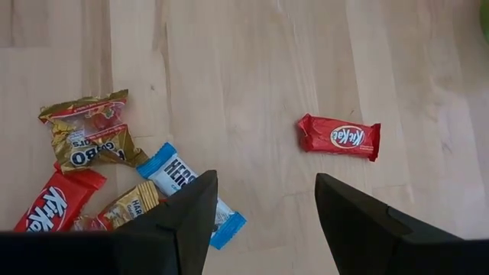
If the goal is to get the red bar near (53, 202) nearer the photo's vertical midline, should I tap its right or left side?
left
If the image is split into two equal columns numbered 0 and 1 from the right, which holds the red bar near (53, 202), column 1 or column 0?
column 1
If the wrist camera were remounted upside down, on which side of the gripper would the blue-and-white bar near (179, 179) show up in its photos, right or left?
right
If someone wants to set a spoon beside the blue-and-white bar near (179, 179) on the side opposite the gripper, which side, left or right, in the camera's view should they use?
left
